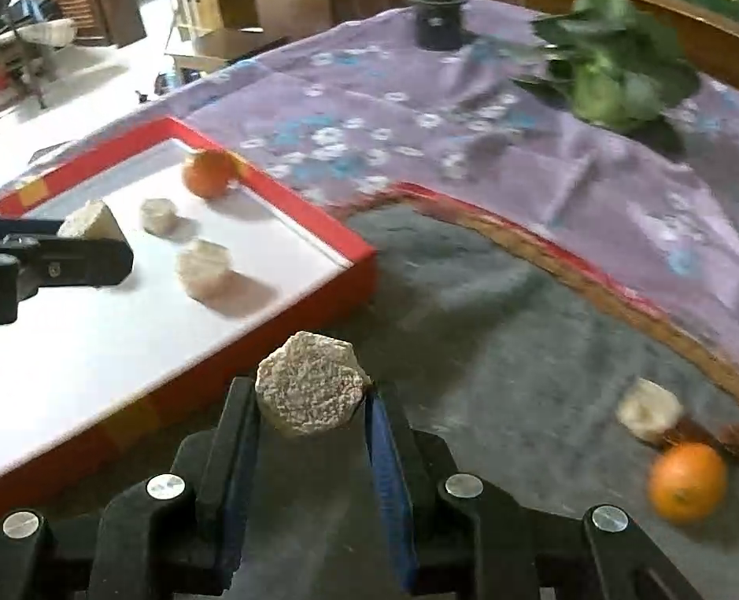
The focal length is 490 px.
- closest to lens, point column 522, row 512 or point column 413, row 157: Point column 522, row 512.
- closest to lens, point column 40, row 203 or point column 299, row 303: Point column 299, row 303.
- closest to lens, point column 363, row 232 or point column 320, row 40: Point column 363, row 232.
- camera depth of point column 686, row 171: 31.2 cm.
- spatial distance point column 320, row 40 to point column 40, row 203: 37.3 cm.
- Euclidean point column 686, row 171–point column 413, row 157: 22.2 cm.
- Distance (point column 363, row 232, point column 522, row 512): 22.6 cm.
